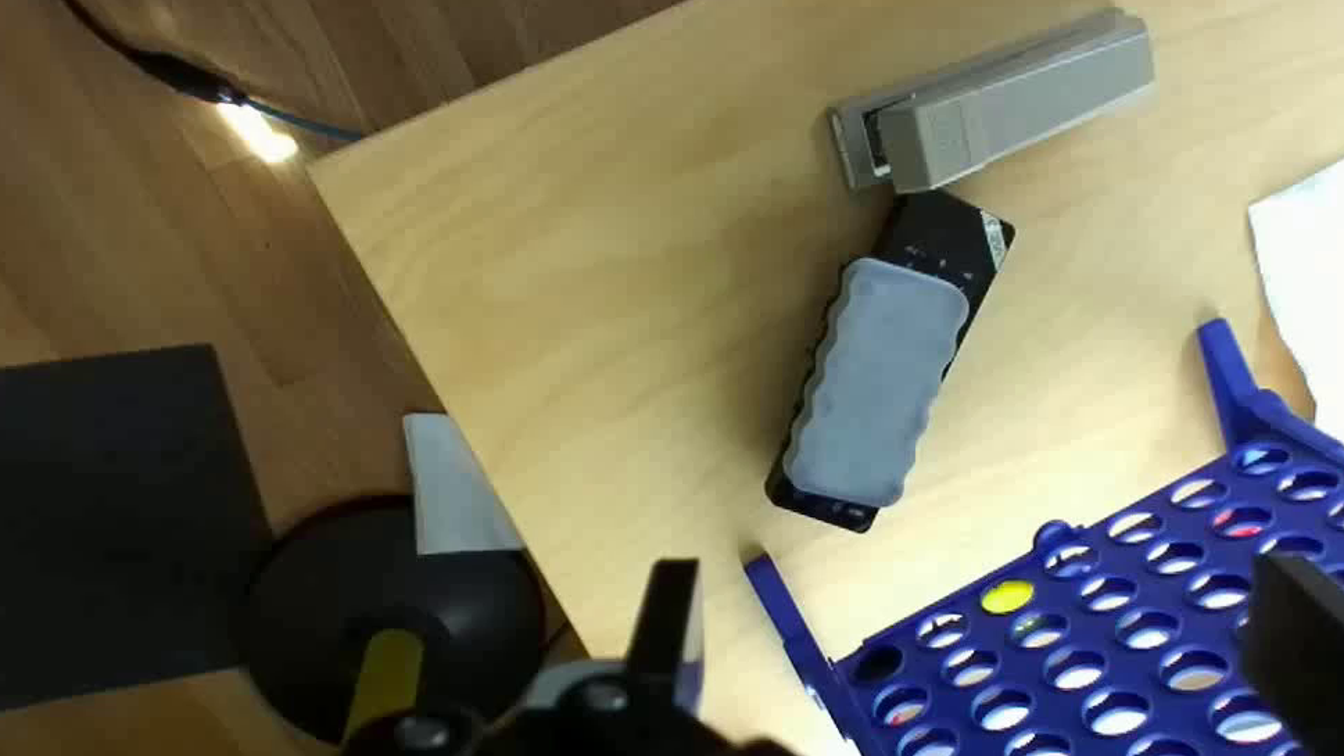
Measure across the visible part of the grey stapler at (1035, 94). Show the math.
Real span ≈ 13.6 cm
Opposite edges: (839, 162), (1151, 54)
Span in the image = sqrt((1151 - 839)^2 + (162 - 54)^2) = 330 px
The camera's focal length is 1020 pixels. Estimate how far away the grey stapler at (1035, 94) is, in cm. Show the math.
Distance = focal length * real span / span in the image = 1020 * 13.6 / 330 = 42.0 cm
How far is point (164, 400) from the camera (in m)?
1.117
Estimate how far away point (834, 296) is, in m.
0.436
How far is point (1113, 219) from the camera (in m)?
0.487
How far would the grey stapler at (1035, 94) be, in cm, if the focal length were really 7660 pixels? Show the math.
Distance = focal length * real span / span in the image = 7660 * 13.6 / 330 = 315.7 cm
